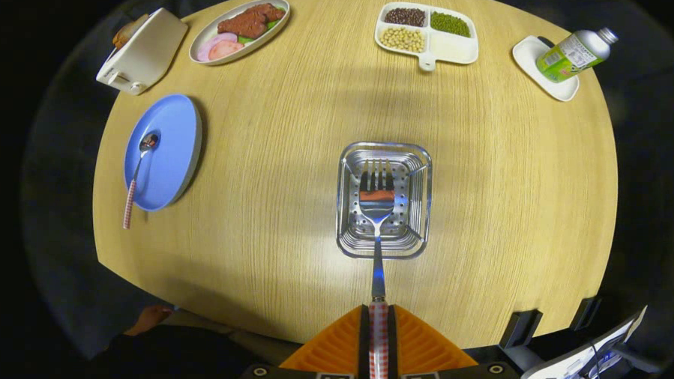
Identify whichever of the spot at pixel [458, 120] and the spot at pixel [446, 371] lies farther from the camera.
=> the spot at pixel [458, 120]
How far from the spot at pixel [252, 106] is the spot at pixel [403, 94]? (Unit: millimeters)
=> 205 mm
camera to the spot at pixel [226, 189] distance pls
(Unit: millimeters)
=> 317 mm
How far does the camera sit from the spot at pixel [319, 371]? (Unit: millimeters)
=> 67 mm
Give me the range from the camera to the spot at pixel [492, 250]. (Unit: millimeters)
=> 251 mm
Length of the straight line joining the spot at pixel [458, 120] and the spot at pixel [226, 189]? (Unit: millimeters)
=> 318 mm
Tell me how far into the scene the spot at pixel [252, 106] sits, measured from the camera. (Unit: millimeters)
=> 318 mm
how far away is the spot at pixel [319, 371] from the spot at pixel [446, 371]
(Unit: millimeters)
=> 47 mm
